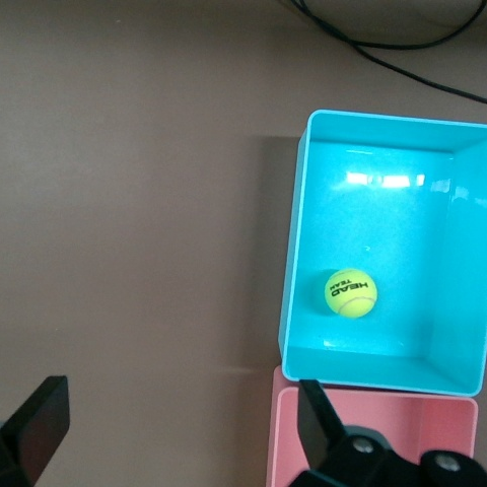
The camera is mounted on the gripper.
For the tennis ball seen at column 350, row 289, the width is 6.4 centimetres.
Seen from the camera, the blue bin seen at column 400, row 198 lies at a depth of 55.4 centimetres.
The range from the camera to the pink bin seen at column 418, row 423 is 56.7 centimetres.
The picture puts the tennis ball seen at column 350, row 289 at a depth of 50.1 centimetres.
